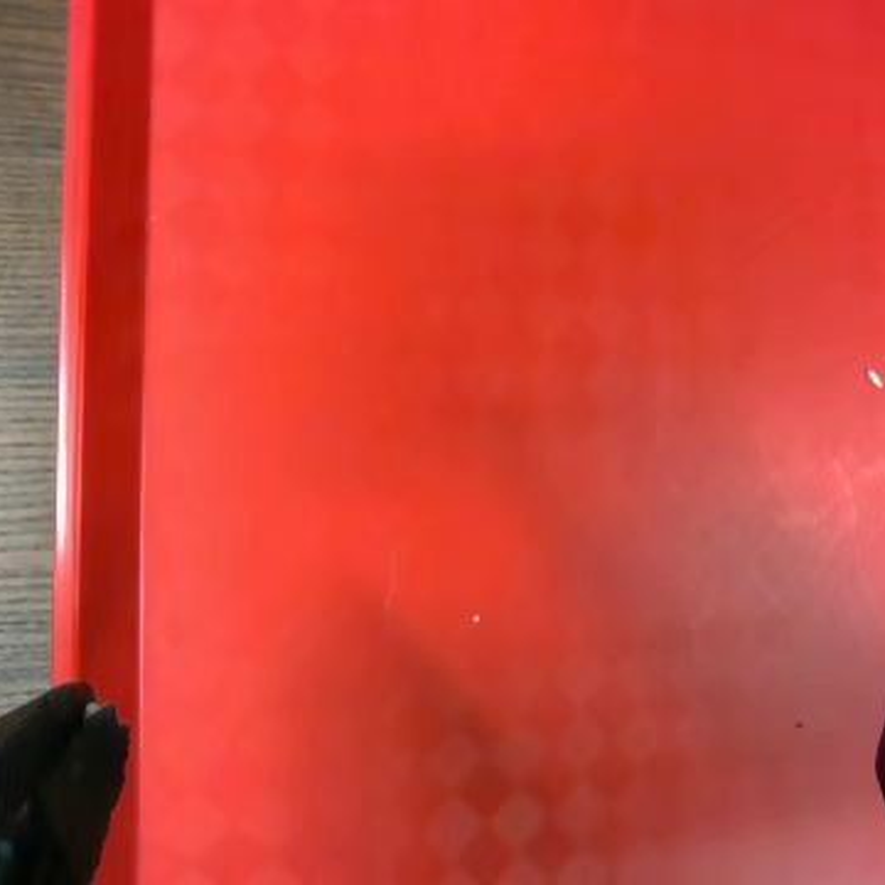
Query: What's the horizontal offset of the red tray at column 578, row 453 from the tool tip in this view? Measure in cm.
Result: 2.2 right
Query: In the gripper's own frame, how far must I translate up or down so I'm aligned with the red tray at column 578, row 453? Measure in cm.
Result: 2.4 down
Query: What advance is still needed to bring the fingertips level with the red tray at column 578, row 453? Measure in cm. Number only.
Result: 12.0
